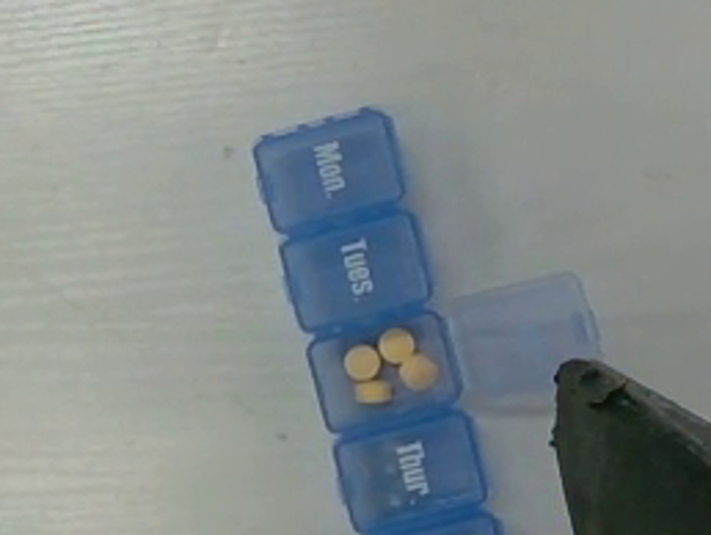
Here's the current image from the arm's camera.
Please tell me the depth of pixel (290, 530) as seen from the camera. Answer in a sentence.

Seen from the camera, pixel (290, 530) lies at a depth of 312 mm.

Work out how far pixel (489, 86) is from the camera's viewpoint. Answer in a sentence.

Measured from the camera, pixel (489, 86) is 319 mm away.

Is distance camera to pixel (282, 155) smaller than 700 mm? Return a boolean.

True

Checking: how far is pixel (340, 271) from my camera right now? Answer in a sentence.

Measured from the camera, pixel (340, 271) is 293 mm away.

